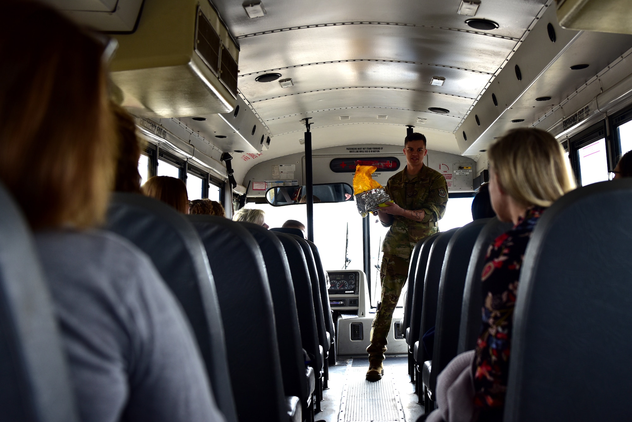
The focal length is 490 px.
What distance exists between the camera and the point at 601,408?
1.10 m

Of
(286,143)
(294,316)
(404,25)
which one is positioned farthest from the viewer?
(286,143)

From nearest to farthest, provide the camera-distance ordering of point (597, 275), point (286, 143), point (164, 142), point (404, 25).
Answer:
point (597, 275)
point (404, 25)
point (164, 142)
point (286, 143)

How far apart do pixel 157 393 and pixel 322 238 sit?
24.4 feet

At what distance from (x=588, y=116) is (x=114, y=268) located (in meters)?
4.82

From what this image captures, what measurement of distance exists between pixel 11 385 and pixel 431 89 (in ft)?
18.6

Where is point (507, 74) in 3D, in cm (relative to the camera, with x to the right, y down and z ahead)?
(184, -131, 466)

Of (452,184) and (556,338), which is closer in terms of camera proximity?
(556,338)

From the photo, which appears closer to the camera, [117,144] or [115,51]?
[117,144]

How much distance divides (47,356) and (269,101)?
18.5 feet

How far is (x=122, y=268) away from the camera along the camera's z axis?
2.04 feet

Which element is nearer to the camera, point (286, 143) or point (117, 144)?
point (117, 144)

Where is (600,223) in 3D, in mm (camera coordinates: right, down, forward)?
(614, 26, 1049)

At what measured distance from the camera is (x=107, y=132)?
680 mm

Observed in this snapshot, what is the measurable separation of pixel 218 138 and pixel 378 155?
10.9ft

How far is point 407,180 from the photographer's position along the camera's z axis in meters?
4.57

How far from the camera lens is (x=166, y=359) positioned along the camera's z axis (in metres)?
0.66

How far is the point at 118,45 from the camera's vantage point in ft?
10.5

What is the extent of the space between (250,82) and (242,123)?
0.75 metres

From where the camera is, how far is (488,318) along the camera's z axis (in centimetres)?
131

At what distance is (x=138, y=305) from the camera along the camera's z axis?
2.05 ft

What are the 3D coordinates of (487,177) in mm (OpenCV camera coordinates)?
(2699, -526, 7629)

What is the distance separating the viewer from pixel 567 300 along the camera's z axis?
3.51 ft
